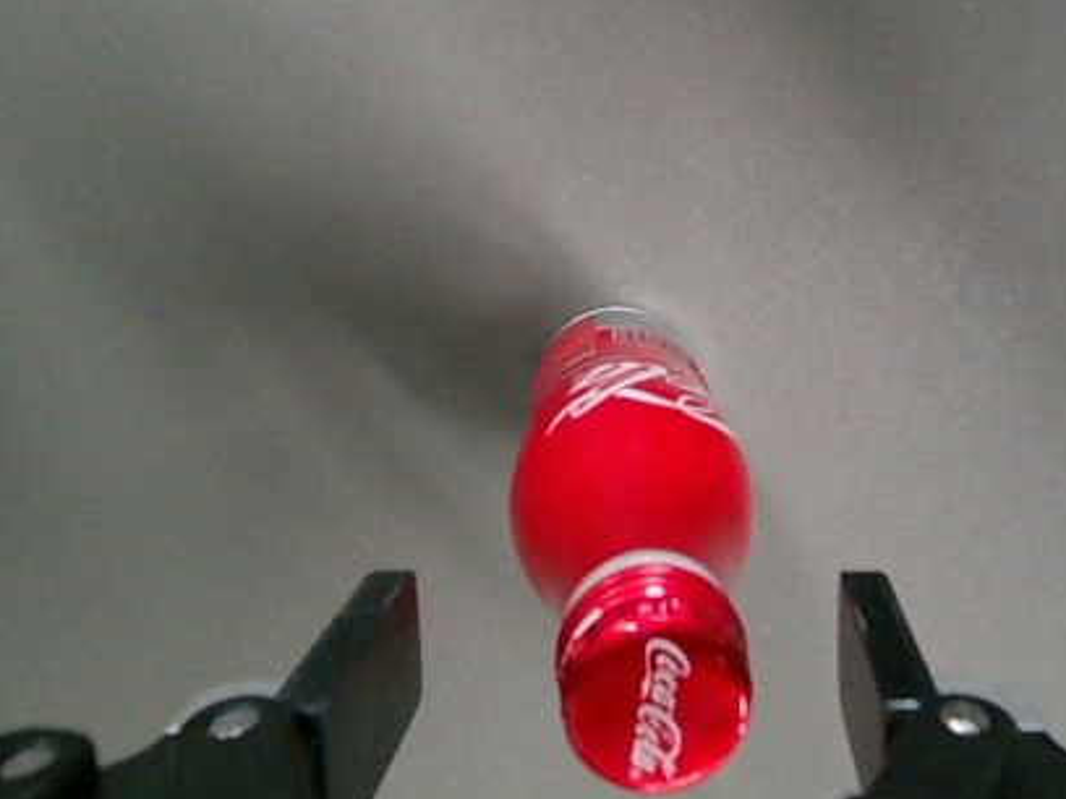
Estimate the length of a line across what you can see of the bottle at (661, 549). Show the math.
Actual span ≈ 4.3 cm
Edges: (518, 549), (748, 549)
Span in pixels = 748 - 518 = 230 px
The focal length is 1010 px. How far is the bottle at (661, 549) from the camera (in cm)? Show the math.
Depth = focal length * actual span / span in pixels = 1010 * 4.3 / 230 = 18.9 cm
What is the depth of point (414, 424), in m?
0.314
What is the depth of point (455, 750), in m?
0.328
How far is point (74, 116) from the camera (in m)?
0.292
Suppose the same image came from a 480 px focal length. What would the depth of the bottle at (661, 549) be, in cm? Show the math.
Depth = focal length * actual span / span in pixels = 480 * 4.3 / 230 = 9.0 cm
